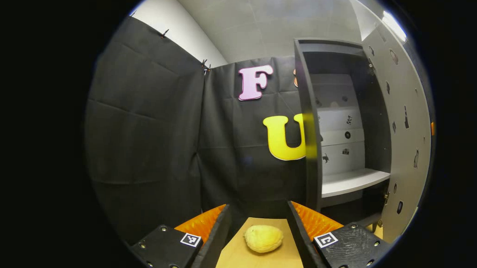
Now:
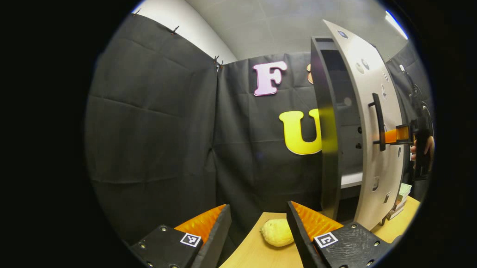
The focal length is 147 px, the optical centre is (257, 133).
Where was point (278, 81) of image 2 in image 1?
[263, 85]
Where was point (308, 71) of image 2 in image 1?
[294, 75]
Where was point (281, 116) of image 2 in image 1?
[265, 121]
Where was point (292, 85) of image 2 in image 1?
[278, 89]
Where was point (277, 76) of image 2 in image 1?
[262, 80]
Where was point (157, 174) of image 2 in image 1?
[143, 178]
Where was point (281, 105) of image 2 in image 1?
[266, 110]
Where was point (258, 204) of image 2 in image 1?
[243, 210]
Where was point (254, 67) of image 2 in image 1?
[240, 71]
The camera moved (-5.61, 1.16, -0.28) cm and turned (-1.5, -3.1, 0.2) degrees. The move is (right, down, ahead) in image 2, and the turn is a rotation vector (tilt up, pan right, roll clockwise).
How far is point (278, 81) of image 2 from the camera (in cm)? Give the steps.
In image 1: (263, 85)
Lens distortion: too large to triangulate
Depth by eye: about 103.0 cm
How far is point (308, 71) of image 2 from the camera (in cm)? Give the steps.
In image 1: (294, 75)
Lens distortion: too large to triangulate
Depth by eye: about 98.1 cm
